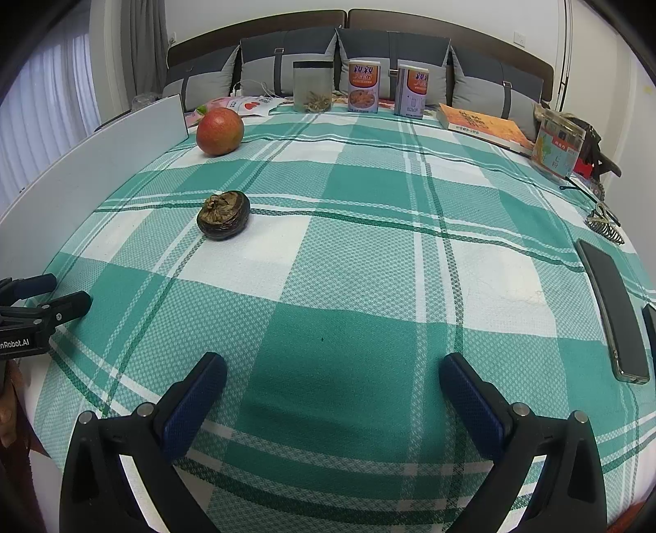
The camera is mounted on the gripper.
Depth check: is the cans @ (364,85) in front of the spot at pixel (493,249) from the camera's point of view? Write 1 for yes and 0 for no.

0

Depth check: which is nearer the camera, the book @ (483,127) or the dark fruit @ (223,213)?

the dark fruit

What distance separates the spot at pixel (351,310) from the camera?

12.9 centimeters

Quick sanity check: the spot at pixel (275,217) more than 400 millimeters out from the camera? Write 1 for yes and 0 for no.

0

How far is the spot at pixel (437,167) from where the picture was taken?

25.0 centimeters

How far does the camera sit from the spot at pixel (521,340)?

11.3 centimeters

